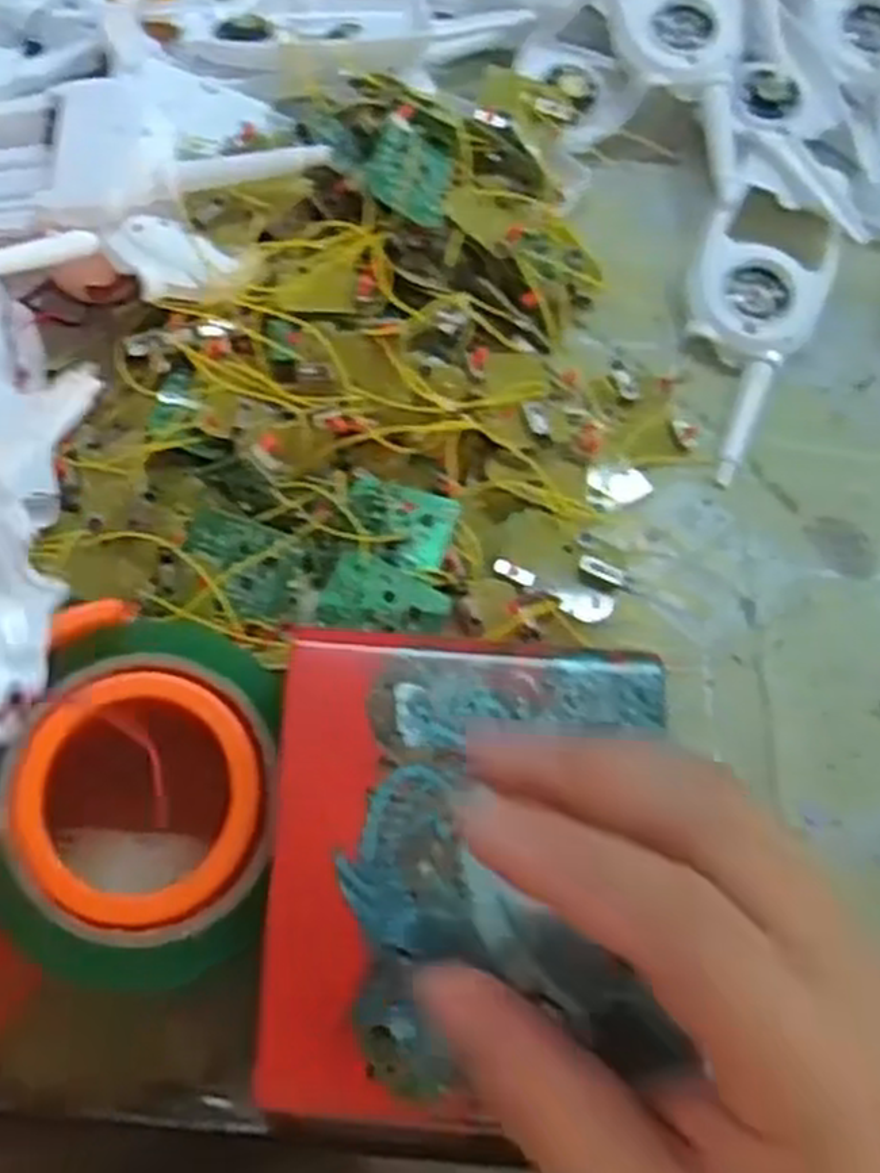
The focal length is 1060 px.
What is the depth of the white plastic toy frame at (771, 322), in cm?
45.9
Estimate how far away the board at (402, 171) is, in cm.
42.4
